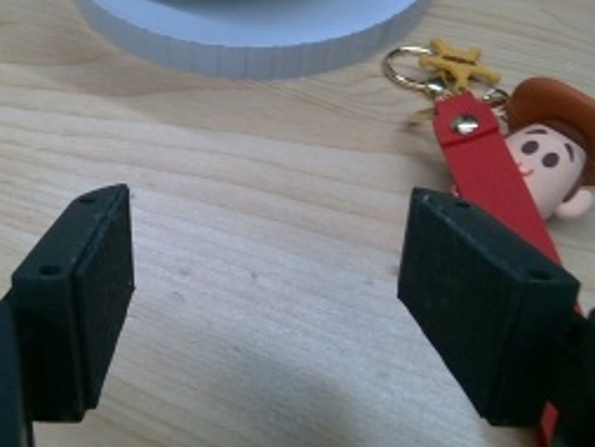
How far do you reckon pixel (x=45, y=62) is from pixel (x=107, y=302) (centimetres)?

15.1

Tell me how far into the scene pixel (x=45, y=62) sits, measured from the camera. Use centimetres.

18.8

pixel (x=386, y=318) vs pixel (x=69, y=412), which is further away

pixel (x=386, y=318)

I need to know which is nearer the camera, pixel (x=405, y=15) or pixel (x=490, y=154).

pixel (x=490, y=154)

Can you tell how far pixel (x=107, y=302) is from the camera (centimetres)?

7.7

